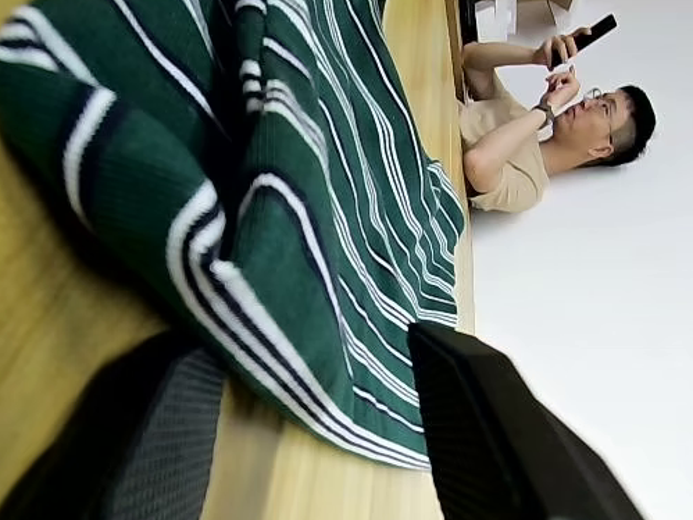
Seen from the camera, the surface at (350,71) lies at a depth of 21.7 centimetres.
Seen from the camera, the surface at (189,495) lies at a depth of 6.9 centimetres.
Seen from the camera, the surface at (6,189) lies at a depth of 6.5 centimetres.
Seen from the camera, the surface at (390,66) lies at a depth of 26.5 centimetres.
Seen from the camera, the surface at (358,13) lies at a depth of 22.6 centimetres.
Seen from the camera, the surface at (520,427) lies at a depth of 6.0 centimetres.
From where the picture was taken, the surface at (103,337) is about 7.3 centimetres away.
